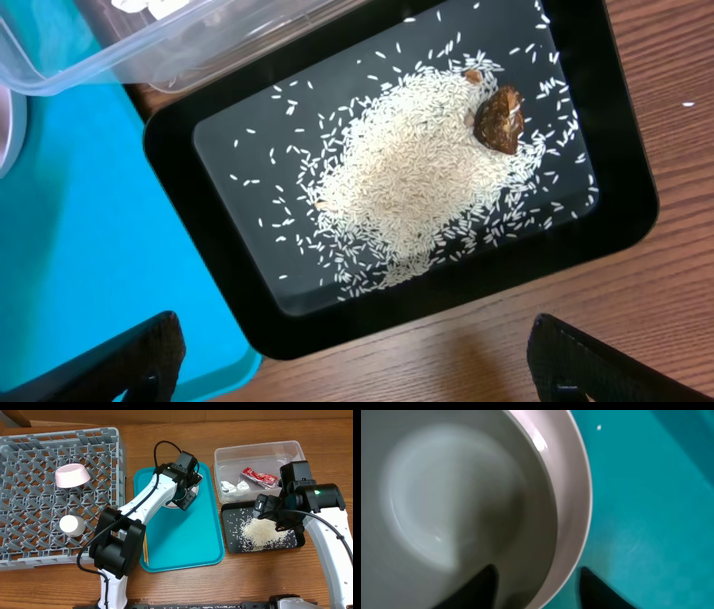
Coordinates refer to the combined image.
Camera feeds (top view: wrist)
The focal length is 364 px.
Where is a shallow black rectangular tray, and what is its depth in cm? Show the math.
Pixel: (168, 168)
Edge pixels: (184, 225), (625, 79)
Span in pixels = √((625 − 184)² + (225 − 79)²) = 465 px
True span ≈ 27.1 cm
Distance from the camera = focal length × true span ÷ span in pixels = 364 × 27.1 ÷ 465 = 21.2 cm
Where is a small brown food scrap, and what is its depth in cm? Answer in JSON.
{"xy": [473, 77], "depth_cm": 23.0}
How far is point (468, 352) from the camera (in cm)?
28.1
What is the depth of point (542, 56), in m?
0.224
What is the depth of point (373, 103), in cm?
24.0
